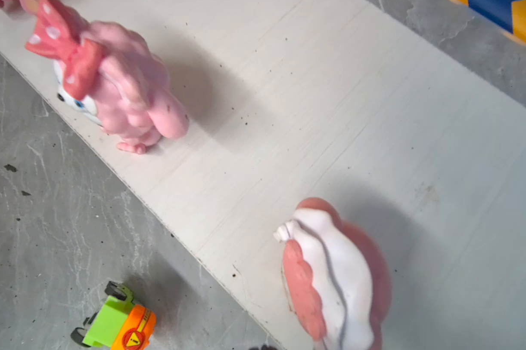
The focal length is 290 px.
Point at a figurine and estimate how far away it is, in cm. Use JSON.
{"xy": [112, 77], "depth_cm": 10.5}
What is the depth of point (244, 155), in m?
0.165
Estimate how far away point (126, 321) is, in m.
0.160
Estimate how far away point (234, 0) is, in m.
0.201
